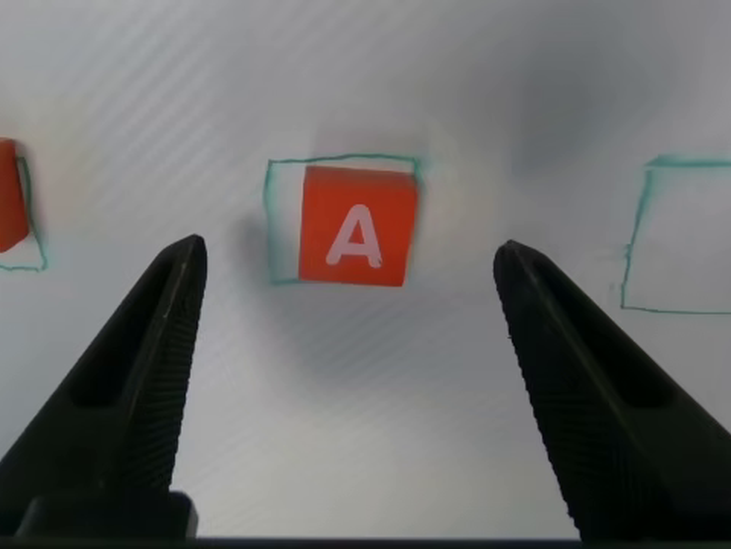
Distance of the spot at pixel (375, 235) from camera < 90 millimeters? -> No
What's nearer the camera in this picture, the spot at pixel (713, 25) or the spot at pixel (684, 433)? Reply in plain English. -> The spot at pixel (684, 433) is nearer.
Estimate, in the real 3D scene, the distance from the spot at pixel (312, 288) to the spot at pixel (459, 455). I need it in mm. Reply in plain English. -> Around 90 millimeters, point to point.
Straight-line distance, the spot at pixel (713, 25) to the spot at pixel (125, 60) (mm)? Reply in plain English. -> I get 149 millimeters.
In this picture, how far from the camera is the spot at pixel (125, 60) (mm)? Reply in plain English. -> 122 millimeters, roughly.
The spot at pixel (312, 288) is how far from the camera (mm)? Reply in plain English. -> The depth is 156 millimeters.
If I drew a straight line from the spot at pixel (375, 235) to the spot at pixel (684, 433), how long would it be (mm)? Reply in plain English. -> About 77 millimeters.
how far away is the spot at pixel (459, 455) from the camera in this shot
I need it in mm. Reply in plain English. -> Close to 192 millimeters.
